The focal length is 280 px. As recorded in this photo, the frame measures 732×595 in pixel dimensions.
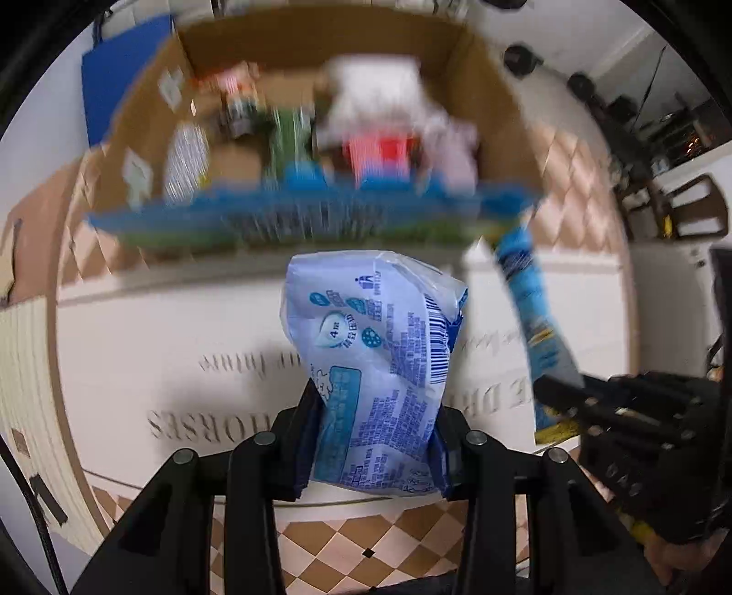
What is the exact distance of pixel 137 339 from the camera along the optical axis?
0.780ft

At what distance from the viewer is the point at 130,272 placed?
238mm

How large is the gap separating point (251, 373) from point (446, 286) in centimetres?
22.0

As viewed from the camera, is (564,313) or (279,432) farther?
(564,313)

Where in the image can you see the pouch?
(526, 311)

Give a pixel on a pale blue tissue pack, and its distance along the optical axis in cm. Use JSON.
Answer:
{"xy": [374, 362], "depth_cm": 8.7}

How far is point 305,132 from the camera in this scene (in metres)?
0.223

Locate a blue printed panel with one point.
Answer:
(315,215)

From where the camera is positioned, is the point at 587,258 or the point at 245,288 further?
the point at 587,258

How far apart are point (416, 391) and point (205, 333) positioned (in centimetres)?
24.4

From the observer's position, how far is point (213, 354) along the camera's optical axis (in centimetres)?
25.0

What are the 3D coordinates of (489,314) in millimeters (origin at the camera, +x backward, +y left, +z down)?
(-286, -132, 3)

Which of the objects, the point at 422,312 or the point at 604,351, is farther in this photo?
the point at 604,351

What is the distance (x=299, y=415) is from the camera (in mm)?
86

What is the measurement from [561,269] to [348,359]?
365 mm

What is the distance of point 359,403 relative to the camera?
8.7 centimetres

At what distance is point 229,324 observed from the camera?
0.254 meters

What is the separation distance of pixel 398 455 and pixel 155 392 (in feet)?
0.957

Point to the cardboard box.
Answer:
(151, 105)

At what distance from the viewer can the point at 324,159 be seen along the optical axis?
229 mm

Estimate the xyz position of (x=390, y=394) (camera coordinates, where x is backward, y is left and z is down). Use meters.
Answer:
(-0.086, -0.007, 0.026)
